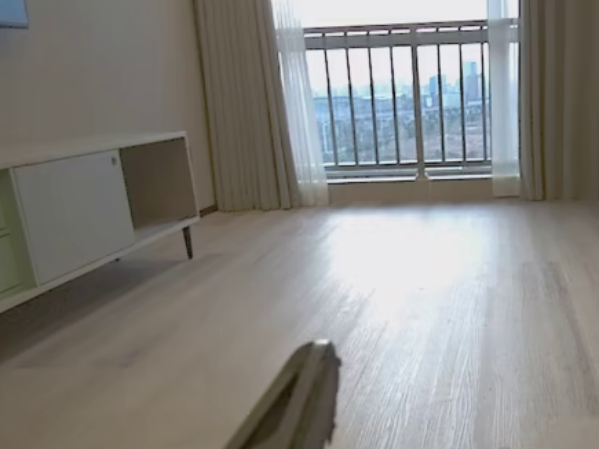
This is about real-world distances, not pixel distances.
Q: Distance, the spot at (182, 178) to the spot at (77, 18)? Round it.
A: 0.7 meters.
Q: Along the optical axis, what's the offset from the spot at (182, 178) to the spot at (506, 148)? Round it.
A: 0.8 meters.
Q: Work out whether the spot at (415, 270) or the spot at (416, 51) is the more distant one.
A: The spot at (416, 51).
Q: The spot at (409, 296) or the spot at (77, 18): which one is farther away from the camera?
A: The spot at (77, 18).
